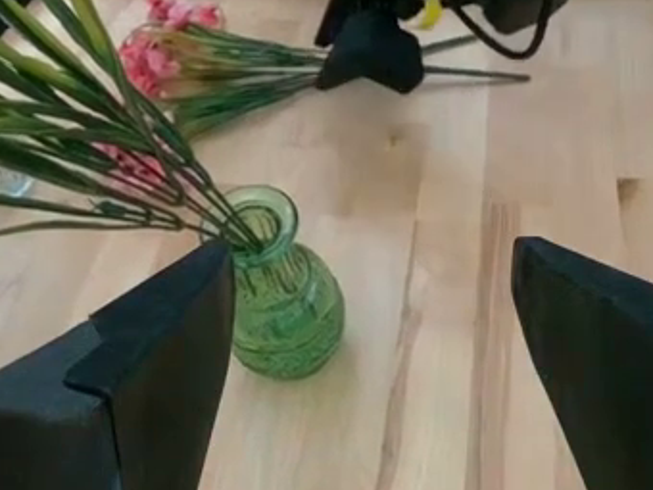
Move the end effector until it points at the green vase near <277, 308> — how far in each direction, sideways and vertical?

Left by 3.0 centimetres, then down by 13.1 centimetres

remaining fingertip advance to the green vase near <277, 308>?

19.3 centimetres

